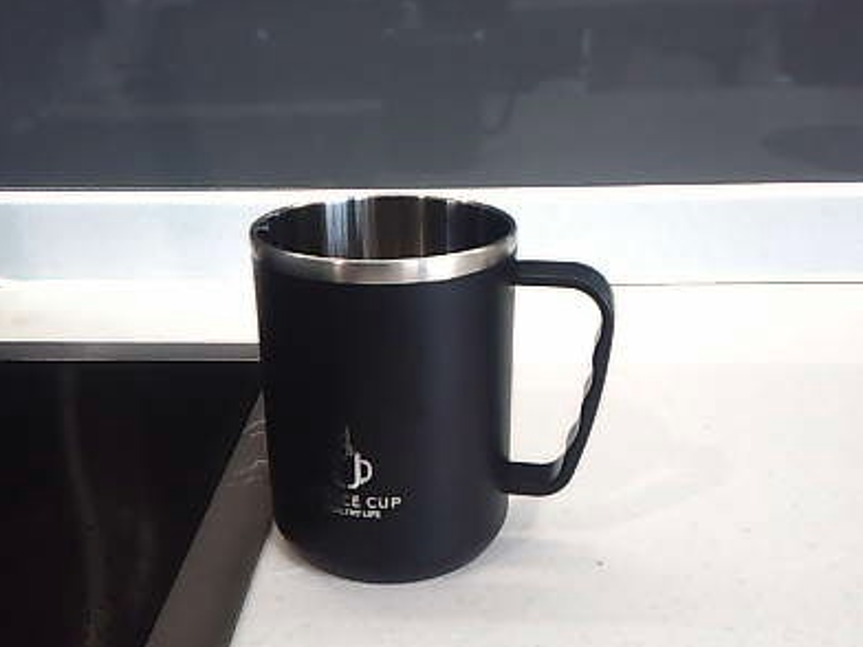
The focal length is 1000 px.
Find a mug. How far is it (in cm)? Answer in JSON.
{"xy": [384, 293], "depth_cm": 28.1}
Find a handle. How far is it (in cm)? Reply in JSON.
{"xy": [540, 480], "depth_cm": 33.0}
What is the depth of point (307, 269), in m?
0.285
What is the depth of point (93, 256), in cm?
61.7
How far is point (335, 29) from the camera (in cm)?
57.9
